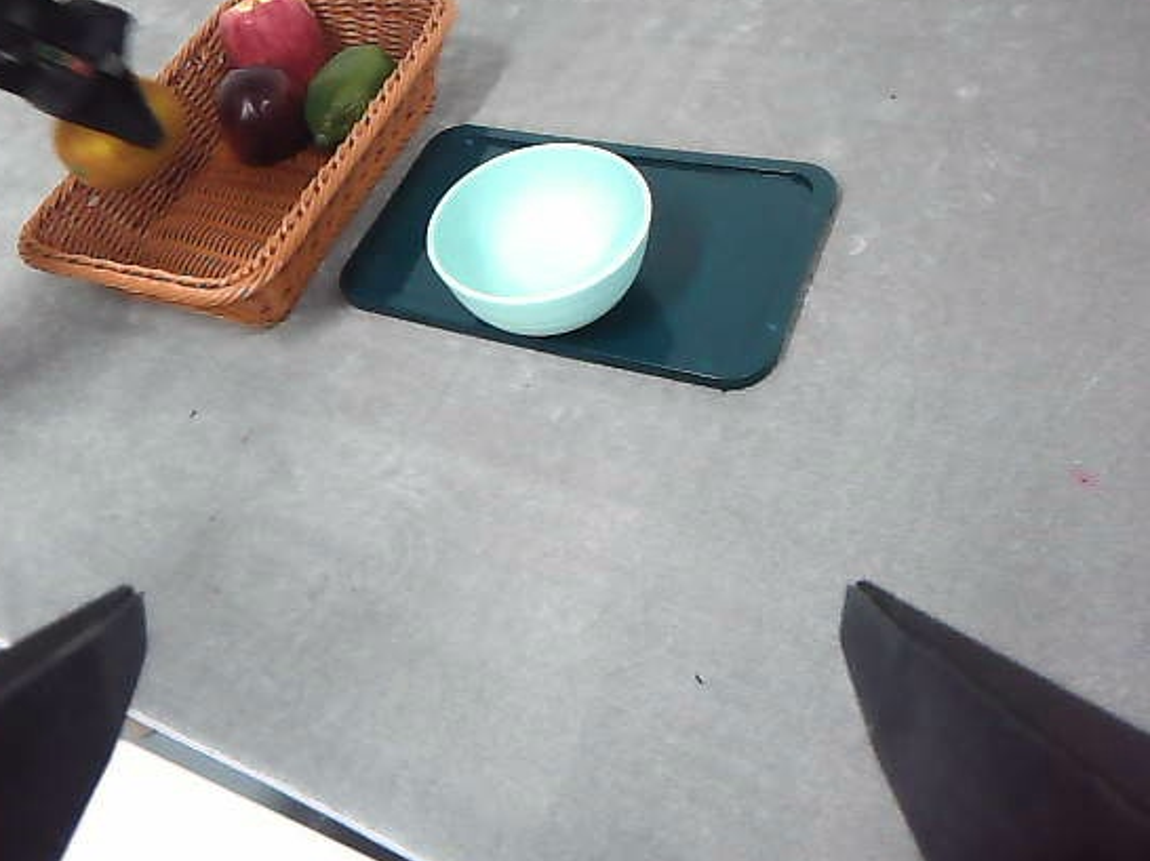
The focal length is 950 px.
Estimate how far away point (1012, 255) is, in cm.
49.2
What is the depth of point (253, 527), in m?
0.495
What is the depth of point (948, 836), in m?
0.099
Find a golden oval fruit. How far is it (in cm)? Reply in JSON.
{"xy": [121, 146], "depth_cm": 56.6}
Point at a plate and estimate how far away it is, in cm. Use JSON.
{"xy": [750, 264], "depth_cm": 52.2}
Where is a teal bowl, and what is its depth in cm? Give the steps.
Position in the image: (540, 234)
Edges: (426, 239), (647, 239)
Span in pixels = 647 − 426 = 221 px
Real span ≈ 12.0 cm
Depth = focal length × real span ÷ span in pixels = 950 × 12.0 ÷ 221 = 51.6 cm
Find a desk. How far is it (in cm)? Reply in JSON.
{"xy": [645, 558], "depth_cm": 43.6}
